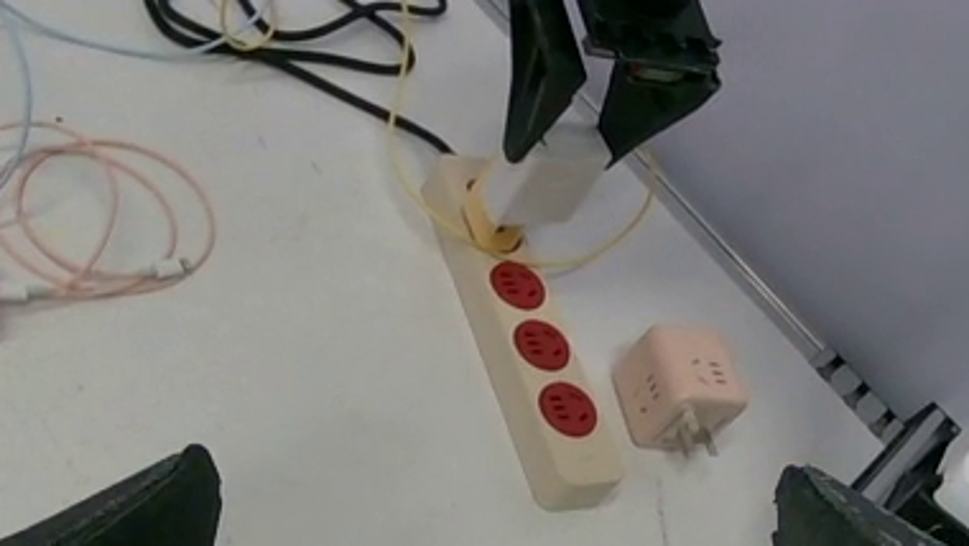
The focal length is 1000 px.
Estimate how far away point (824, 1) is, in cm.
74.5
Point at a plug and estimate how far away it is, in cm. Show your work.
Location: (682, 389)
Edge pixels: (660, 328), (698, 442)
Size in pixels = sqrt((698 - 660)^2 + (442 - 328)^2) = 120 px
Actual size ≈ 7.5 cm
Distance from the camera = focal length * actual size / size in pixels = 1000 * 7.5 / 120 = 62.5 cm
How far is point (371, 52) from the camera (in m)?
0.736
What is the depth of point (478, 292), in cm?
61.0
